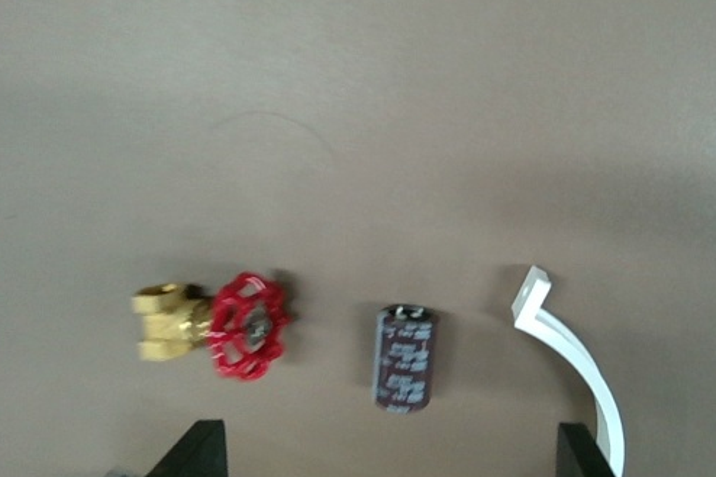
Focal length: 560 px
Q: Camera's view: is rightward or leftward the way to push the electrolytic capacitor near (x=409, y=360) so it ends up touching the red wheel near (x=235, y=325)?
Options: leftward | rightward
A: leftward
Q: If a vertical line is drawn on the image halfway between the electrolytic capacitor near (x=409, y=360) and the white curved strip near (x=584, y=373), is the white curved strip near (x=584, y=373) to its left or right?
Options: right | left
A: right
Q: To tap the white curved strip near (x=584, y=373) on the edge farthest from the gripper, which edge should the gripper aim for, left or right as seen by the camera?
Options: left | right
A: right
